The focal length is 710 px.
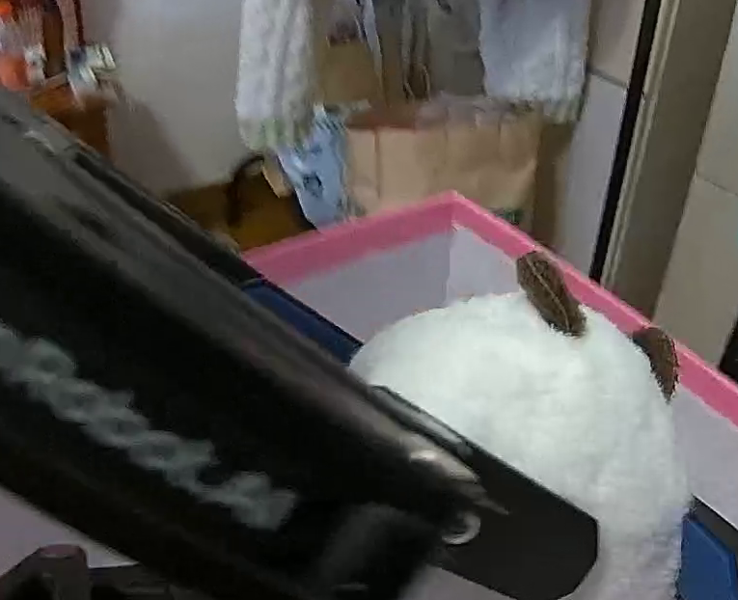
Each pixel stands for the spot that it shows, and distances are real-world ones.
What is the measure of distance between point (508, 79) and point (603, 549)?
1.16 meters

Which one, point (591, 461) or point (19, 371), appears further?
point (591, 461)

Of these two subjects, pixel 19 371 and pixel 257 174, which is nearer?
pixel 19 371

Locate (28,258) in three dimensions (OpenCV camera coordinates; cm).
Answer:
(-2.3, -0.3, 4.4)

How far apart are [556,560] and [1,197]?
0.318 ft

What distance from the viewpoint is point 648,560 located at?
11.3 cm

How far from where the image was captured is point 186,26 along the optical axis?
57.26 inches

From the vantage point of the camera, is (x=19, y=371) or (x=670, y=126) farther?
(x=670, y=126)

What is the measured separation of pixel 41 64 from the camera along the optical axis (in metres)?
1.12

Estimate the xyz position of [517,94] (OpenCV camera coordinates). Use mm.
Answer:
(245, -355, 1181)

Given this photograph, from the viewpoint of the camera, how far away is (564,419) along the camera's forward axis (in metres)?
0.11

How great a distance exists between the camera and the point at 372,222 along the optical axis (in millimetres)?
263

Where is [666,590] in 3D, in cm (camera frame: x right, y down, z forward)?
(5.3, 5.3, 11.5)

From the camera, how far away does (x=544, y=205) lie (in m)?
1.38

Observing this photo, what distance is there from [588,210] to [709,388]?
1.15 metres

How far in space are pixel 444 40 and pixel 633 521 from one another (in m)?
1.44

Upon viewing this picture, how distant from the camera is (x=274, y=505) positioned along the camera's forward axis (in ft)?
0.17

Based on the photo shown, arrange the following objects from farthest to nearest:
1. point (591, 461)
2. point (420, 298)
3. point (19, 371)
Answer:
point (420, 298), point (591, 461), point (19, 371)

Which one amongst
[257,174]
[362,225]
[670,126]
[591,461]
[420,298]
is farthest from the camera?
[257,174]

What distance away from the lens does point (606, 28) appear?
3.622 ft

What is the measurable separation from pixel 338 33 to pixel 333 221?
0.43 m

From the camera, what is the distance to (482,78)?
134.1 centimetres

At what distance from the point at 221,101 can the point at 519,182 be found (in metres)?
0.76
